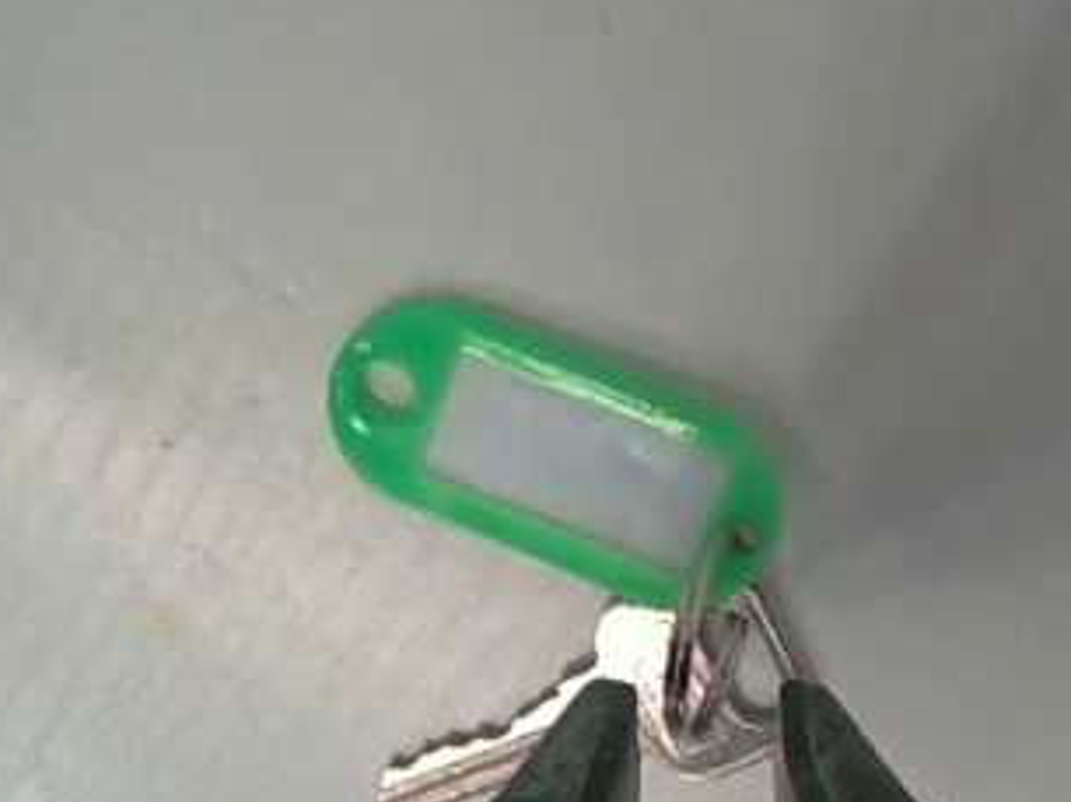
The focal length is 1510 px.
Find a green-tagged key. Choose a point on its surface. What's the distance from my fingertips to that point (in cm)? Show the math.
Where the fingertips would meet: at (701, 714), depth ≈ 14.9 cm
Green-tagged key: at (505, 432), depth ≈ 15.8 cm
Ahead = object depth - fingertip depth = 15.8 - 14.9 = 0.9 cm
Right of the fingertips ≈ -2.1 cm
Down from the fingertips ≈ -2.8 cm
Total distance = sqrt(ahead^2 + right^2 + down^2) = sqrt(0.9^2 + (-2.1)^2 + (-2.8)^2) = 3.6 cm
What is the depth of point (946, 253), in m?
0.15
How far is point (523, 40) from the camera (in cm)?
14.4
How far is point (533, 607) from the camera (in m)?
0.17
